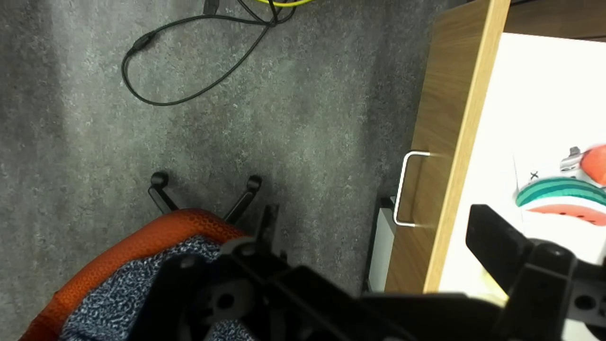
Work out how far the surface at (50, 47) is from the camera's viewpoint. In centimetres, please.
119.5 cm
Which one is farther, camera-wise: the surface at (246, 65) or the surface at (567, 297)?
The surface at (246, 65)
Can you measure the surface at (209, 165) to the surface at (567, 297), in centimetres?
130.1 cm
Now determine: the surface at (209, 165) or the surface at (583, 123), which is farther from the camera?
The surface at (209, 165)
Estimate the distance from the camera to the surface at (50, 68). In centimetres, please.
121.8 cm
